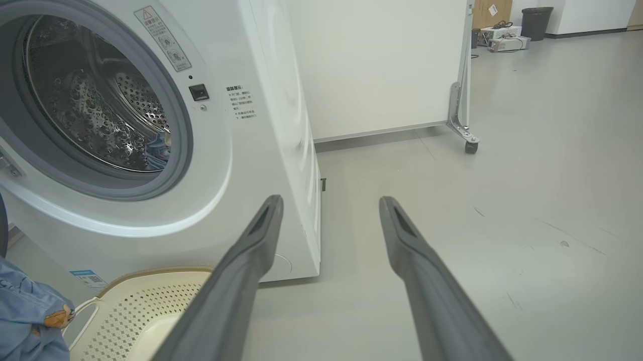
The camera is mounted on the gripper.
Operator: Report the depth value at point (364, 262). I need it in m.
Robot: 0.65
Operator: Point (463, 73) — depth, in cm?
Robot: 98
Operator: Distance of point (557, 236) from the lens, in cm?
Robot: 61
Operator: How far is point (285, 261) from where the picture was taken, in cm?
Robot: 56
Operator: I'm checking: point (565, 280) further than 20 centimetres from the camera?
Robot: Yes.
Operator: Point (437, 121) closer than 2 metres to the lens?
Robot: Yes.
